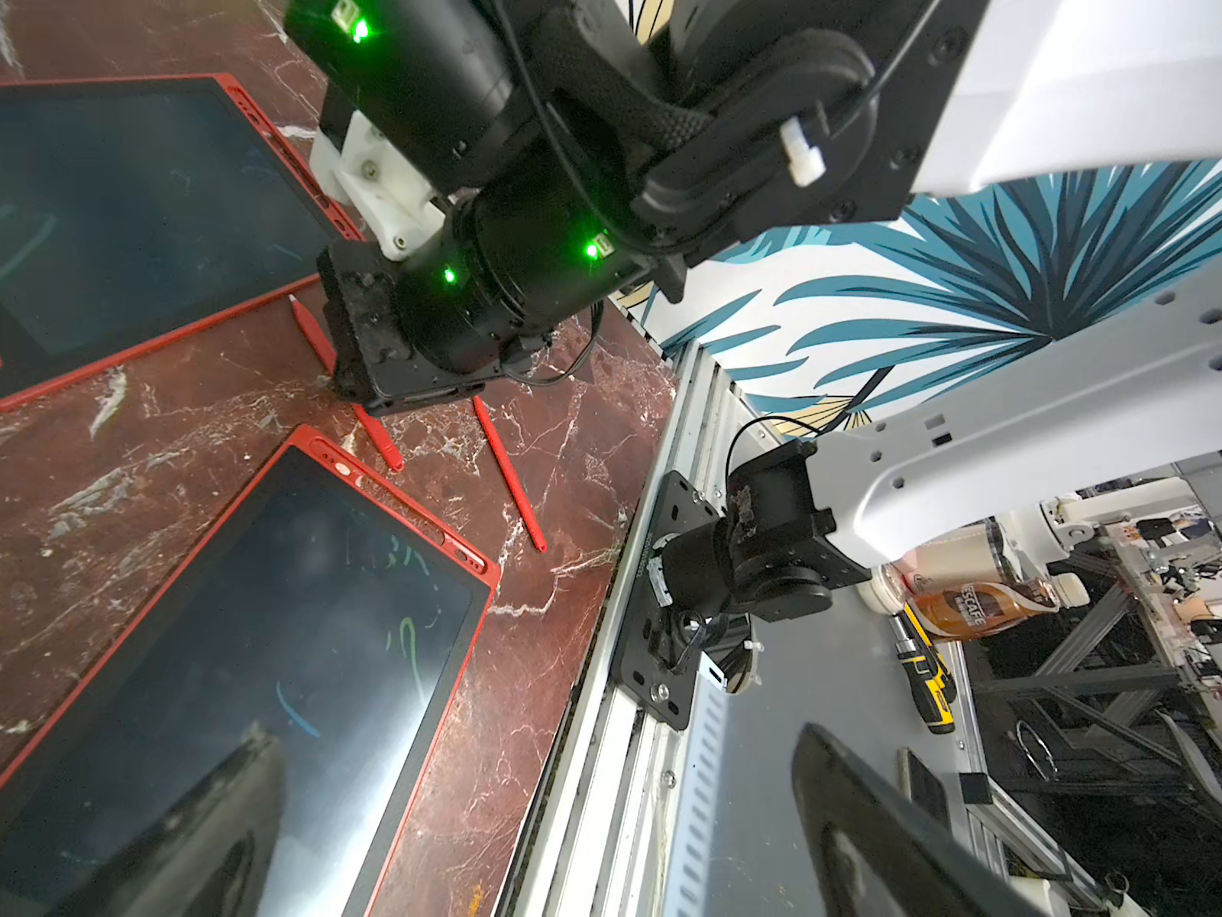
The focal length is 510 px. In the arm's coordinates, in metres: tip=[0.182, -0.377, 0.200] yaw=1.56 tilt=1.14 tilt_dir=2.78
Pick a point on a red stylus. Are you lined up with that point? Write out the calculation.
Red stylus: at (505, 463)
Where the gripper would land if lowered straight down: (280, 776)
Gap right in the picture ≈ 0.105 m
Gap up in the picture ≈ 0.181 m
Picture right, in the arm's axes = (cos(yaw), sin(yaw)) = (cos(1.56), sin(1.56)) = (0.011, 1.000)
Picture up, in the arm's axes = (-sin(yaw), cos(yaw)) = (-1.000, 0.011)
Move = gap right * picture right + gap up * picture up = 0.105 * (0.011, 1.000) + 0.181 * (-1.000, 0.011) = (-0.180, 0.107) m
New position = tip + move = (0.182, -0.377) + (-0.180, 0.107) = (0.002, -0.270) m
Distance to move = sqrt((-0.180)^2 + 0.107^2) = 0.209 m
Lined up (within 0.02 m)? 0.209 >= 0.02, so no
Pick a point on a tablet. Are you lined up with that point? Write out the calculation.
Tablet: at (58, 224)
Where the gripper would land if lowered straight down: (280, 776)
Gap right in the picture ≈ -0.156 m
Gap up in the picture ≈ 0.212 m
Picture right, in the arm's axes = (cos(yaw), sin(yaw)) = (cos(1.56), sin(1.56)) = (0.011, 1.000)
Picture up, in the arm's axes = (-sin(yaw), cos(yaw)) = (-1.000, 0.011)
Move = gap right * picture right + gap up * picture up = -0.156 * (0.011, 1.000) + 0.212 * (-1.000, 0.011) = (-0.214, -0.154) m
New position = tip + move = (0.182, -0.377) + (-0.214, -0.154) = (-0.032, -0.531) m
Distance to move = sqrt((-0.214)^2 + (-0.154)^2) = 0.264 m
Lined up (within 0.02 m)? 0.264 >= 0.02, so no
